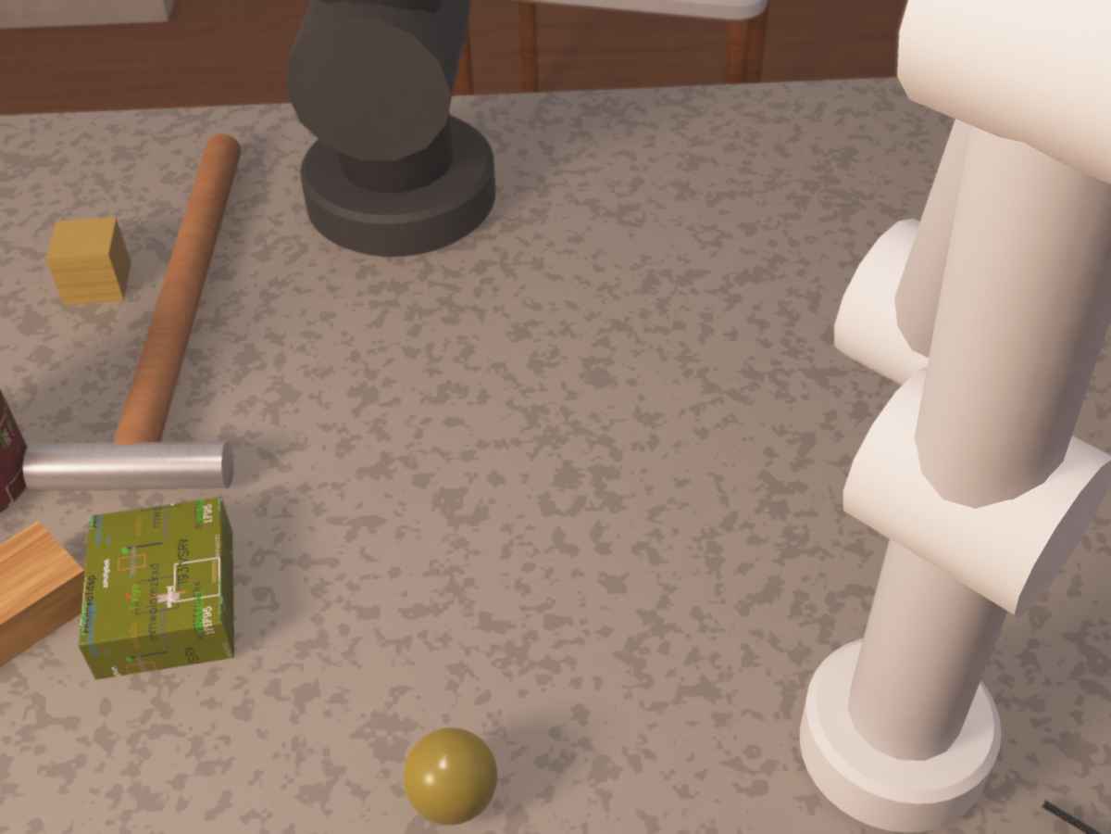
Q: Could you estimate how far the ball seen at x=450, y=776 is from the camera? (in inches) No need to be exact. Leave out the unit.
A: 23
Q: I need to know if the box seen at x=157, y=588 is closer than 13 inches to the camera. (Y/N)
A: N
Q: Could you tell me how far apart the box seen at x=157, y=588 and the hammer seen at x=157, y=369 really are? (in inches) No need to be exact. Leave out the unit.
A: 7
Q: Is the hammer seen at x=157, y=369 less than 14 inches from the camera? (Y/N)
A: N
